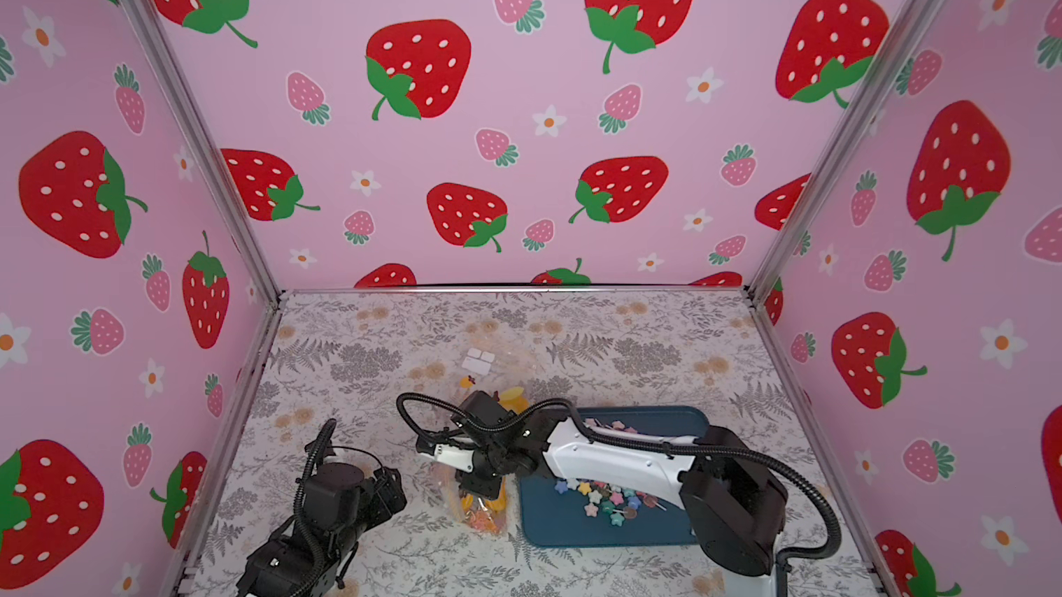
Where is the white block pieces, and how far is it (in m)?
(476, 360), 1.067 m
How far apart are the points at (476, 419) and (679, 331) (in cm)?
67.7
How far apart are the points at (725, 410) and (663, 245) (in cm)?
41.0
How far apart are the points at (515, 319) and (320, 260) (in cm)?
48.5
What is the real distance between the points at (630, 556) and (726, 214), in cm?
74.6
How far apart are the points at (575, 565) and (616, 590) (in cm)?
7.2
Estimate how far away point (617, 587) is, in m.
0.825
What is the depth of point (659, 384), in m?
1.076
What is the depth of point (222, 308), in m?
1.066
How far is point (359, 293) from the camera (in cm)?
125.2
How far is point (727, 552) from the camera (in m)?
0.499
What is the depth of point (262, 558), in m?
0.557
